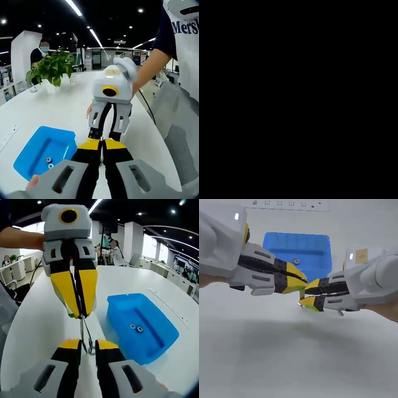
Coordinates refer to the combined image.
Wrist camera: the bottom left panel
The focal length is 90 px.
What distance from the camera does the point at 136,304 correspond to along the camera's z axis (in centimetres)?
25.2

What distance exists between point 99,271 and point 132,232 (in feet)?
13.08

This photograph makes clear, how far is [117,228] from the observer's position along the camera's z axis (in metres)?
1.31

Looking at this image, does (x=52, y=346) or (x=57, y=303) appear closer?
(x=52, y=346)

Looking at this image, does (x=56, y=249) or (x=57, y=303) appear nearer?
(x=56, y=249)

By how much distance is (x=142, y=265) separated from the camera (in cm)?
295.4

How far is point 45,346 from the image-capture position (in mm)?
129

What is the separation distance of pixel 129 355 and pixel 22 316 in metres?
0.29

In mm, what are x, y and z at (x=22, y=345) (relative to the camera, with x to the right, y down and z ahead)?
(-159, 101, 110)

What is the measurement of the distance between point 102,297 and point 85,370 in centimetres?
22.9

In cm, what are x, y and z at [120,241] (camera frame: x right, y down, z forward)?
(119.0, -293.2, 376.3)

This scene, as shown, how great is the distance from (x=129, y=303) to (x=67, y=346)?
205 millimetres

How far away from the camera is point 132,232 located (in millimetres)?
2941

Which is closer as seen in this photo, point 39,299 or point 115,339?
point 115,339

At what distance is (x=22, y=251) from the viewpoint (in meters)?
2.59

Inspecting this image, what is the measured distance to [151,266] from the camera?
248.2 cm

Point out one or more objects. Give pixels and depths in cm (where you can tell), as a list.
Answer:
- thin metal tweezers (82, 333)
- white table (42, 323): 17.5 cm
- shallow blue plastic container (118, 323): 17.1 cm

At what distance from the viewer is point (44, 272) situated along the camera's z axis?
48.6 centimetres
